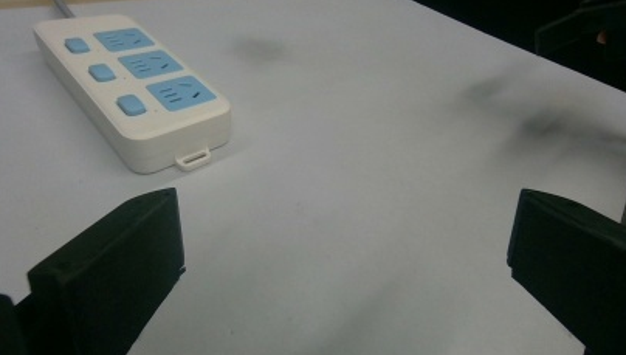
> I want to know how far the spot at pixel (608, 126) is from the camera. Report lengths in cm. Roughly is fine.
About 38 centimeters from the camera.
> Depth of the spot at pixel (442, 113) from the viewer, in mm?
It's about 333 millimeters away.
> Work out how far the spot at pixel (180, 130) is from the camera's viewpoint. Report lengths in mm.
Its depth is about 200 millimeters.
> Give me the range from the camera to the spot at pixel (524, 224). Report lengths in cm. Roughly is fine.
Roughly 8 centimeters.
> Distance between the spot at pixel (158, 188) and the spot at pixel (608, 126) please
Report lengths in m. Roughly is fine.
Estimated: 0.48 meters.
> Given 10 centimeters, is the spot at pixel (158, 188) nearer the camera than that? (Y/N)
N.
